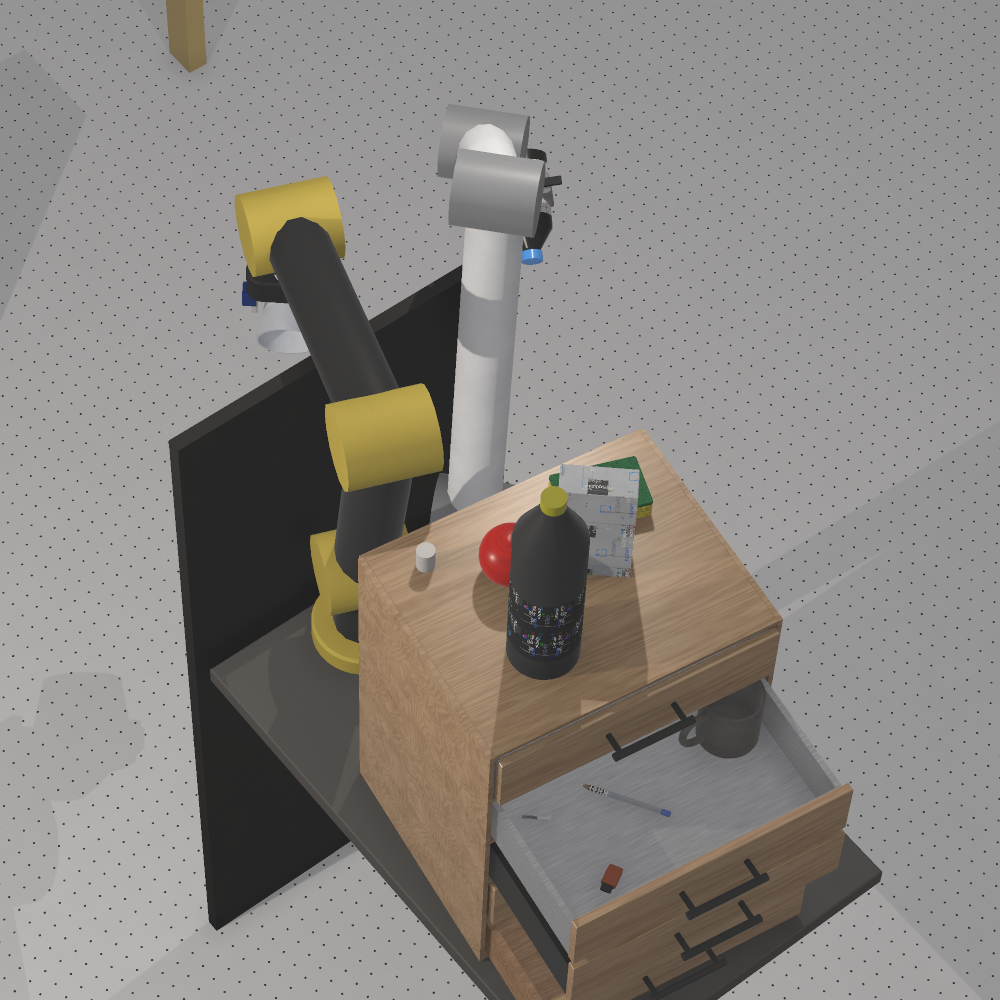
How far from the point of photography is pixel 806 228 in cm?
613.3

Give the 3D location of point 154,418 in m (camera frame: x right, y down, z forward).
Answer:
(-0.580, -0.137, 5.855)

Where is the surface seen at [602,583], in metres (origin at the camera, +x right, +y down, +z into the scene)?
(0.123, 0.100, 4.170)

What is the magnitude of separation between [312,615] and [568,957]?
0.76 meters

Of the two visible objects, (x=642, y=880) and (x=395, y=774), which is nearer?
(x=642, y=880)

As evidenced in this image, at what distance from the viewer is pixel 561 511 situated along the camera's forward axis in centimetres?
386.1

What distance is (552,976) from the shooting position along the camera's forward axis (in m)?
4.42

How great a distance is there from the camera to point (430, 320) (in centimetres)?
446.7

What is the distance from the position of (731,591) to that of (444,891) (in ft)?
1.95

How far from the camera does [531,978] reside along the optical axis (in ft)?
14.48

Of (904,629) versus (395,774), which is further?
(904,629)

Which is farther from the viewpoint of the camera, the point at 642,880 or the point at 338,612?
the point at 338,612

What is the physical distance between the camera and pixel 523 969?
442.1 cm

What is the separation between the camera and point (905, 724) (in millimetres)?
5552

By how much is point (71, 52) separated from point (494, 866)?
2552 millimetres

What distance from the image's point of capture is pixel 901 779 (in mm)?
5494

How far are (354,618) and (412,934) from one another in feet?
2.82

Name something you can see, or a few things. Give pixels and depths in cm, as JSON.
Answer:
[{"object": "bottle", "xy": [547, 588], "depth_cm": 393.1}, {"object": "box", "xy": [604, 513], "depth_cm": 407.0}]
